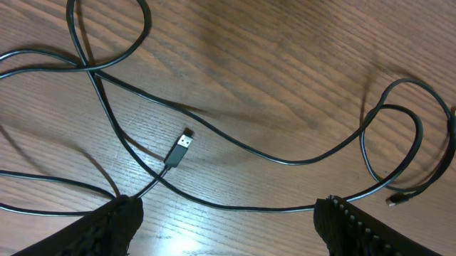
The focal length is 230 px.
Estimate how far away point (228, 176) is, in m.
0.268
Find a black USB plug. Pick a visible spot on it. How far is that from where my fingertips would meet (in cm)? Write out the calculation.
Where the fingertips would meet: pixel (227, 210), depth ≈ 9.5 cm
Black USB plug: pixel (179, 148), depth ≈ 24.5 cm
Forward = object depth - fingertip depth = 24.5 - 9.5 = 15.0 cm
Right of the fingertips ≈ -5.2 cm
Down from the fingertips ≈ -1.2 cm
Distance = √(forward² + right² + down²) = √(15.0² + (-5.2)² + (-1.2)²) = 15.9 cm
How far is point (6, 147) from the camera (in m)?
0.231
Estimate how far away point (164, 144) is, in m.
0.251
